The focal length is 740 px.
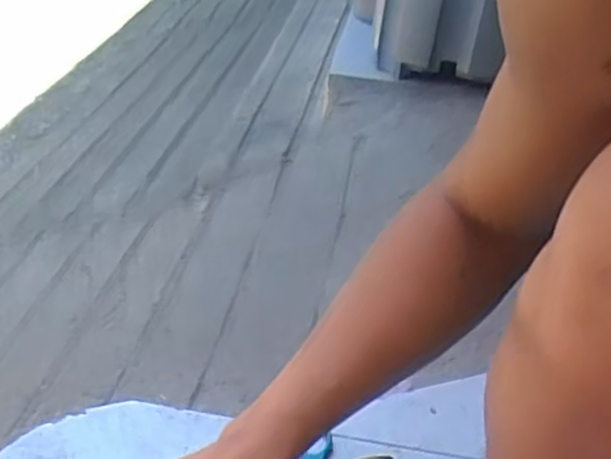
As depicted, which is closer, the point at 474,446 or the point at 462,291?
the point at 462,291

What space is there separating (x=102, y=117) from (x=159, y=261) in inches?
57.03

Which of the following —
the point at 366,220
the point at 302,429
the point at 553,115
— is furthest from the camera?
the point at 366,220

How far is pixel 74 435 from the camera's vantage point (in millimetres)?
726

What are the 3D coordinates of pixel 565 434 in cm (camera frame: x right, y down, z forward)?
(7.6, 6.1, 22.3)

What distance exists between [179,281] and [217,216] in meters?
0.247

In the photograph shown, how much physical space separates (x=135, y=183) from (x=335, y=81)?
26.62 inches

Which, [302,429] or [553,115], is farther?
[302,429]

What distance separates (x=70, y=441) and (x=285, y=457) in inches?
14.23

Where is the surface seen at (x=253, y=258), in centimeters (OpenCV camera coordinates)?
(-10.2, 5.7, 143.0)

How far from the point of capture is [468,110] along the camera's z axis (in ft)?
5.522

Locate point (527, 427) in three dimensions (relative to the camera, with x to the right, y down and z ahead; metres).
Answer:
(0.071, 0.065, 0.243)

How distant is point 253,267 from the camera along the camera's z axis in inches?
54.40

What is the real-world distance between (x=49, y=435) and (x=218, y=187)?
3.449ft

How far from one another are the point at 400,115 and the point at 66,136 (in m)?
1.372

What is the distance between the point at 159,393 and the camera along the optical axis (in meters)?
1.069

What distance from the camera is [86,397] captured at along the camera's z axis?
110.7 cm

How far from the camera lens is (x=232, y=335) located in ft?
3.618

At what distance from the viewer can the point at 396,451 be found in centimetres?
76.0

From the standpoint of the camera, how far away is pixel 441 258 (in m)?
0.448

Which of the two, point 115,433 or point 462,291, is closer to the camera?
point 462,291

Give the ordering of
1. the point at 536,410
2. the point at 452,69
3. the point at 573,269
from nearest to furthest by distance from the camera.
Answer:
the point at 573,269
the point at 536,410
the point at 452,69

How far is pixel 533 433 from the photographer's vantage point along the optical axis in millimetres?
240
